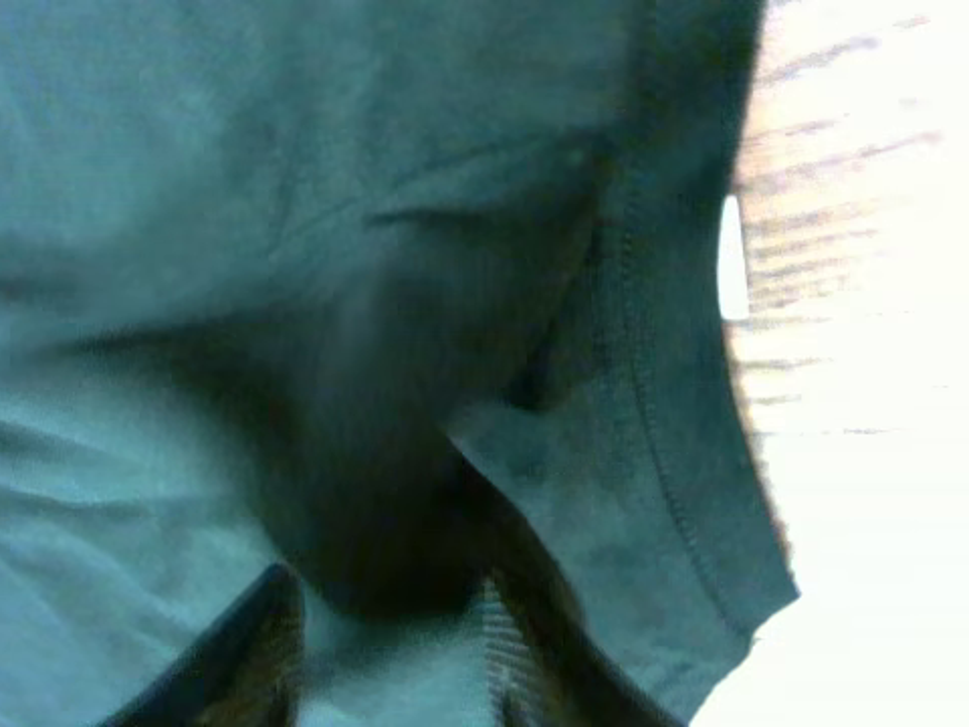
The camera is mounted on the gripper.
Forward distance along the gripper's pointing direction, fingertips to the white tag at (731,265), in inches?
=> Around 2.4 in
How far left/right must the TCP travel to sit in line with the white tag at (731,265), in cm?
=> Right 7.1 cm
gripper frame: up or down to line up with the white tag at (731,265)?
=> Up
